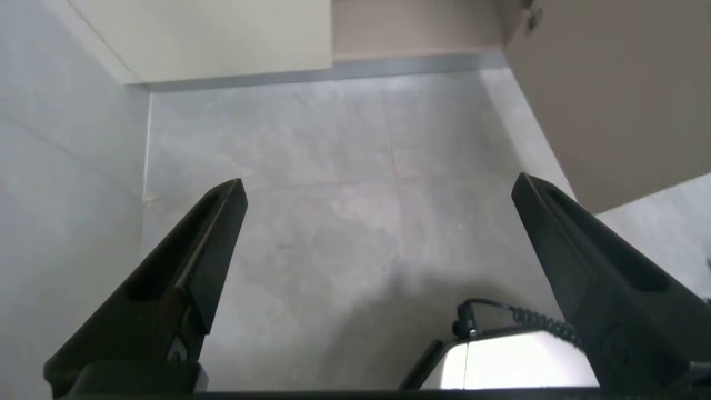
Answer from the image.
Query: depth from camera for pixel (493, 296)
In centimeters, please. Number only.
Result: 73.9
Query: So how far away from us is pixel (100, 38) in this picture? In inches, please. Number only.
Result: 23.4
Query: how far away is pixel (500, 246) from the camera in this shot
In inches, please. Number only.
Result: 30.4
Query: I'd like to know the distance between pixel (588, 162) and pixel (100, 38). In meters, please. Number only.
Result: 0.851
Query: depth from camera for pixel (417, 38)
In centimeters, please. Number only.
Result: 72.4
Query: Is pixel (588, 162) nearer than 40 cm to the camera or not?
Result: no
